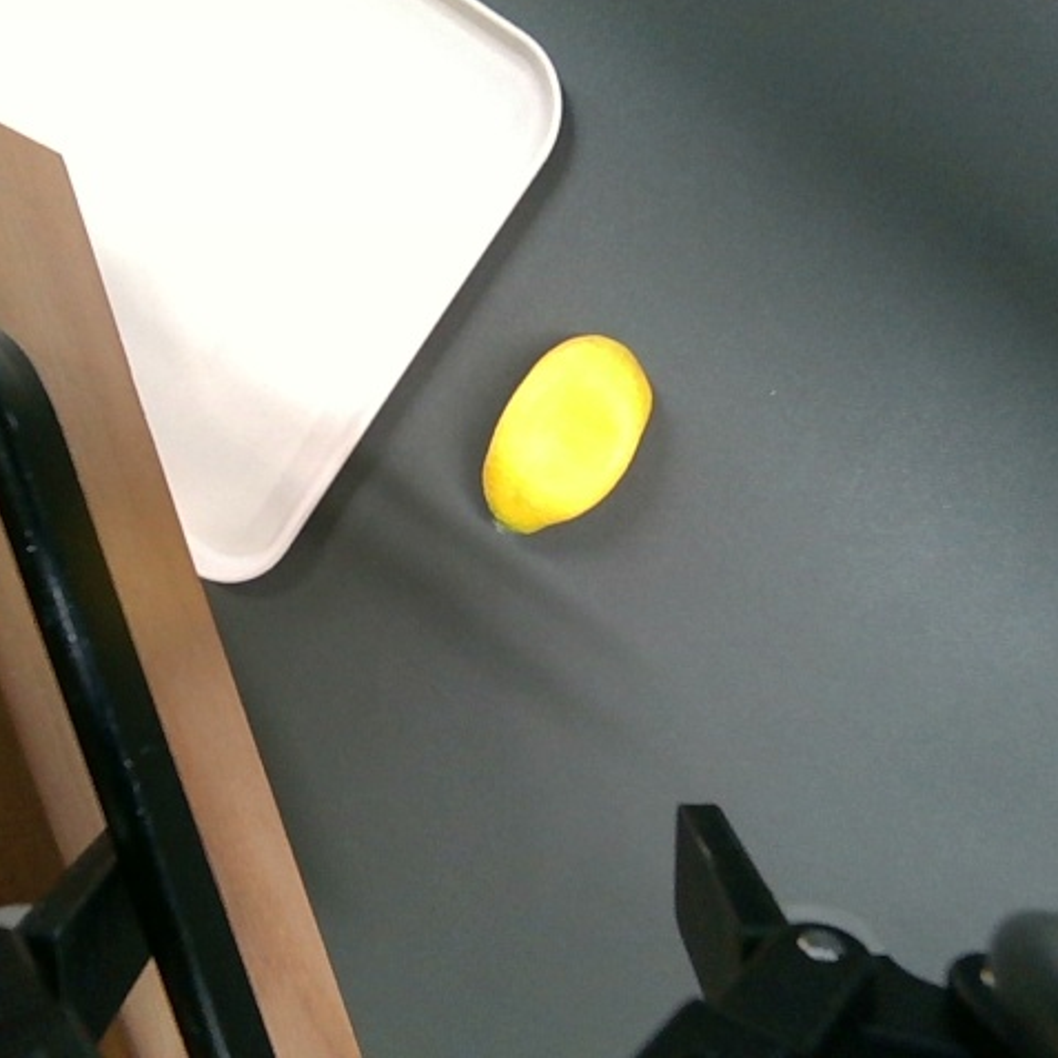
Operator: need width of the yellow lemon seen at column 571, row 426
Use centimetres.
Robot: Maybe 5.3 centimetres.
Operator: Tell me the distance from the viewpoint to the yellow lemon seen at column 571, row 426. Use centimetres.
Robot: I'd estimate 33.4 centimetres.
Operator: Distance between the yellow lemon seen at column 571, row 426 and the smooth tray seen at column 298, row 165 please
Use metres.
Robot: ~0.170 metres
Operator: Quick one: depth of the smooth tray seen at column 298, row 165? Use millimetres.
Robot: Roughly 372 millimetres from the viewpoint.
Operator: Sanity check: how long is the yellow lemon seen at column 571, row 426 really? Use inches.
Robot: I'd say 3.3 inches.
